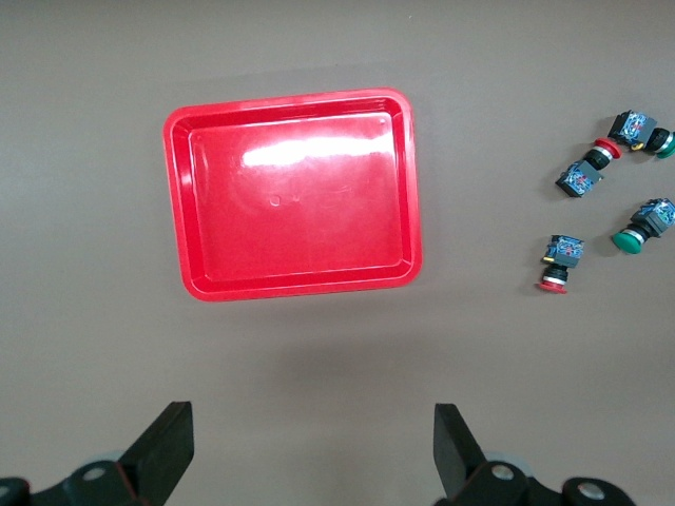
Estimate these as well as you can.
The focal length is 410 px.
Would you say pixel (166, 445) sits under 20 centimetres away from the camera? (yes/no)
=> Yes
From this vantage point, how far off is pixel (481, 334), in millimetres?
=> Maybe 594 millimetres.
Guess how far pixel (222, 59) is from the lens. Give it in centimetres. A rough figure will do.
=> The depth is 55 centimetres.
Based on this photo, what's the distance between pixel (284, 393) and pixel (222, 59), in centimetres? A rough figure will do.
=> Best guess: 48 centimetres.
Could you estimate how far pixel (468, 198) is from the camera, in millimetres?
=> It's about 571 millimetres away.
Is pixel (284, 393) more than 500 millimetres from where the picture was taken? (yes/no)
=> Yes
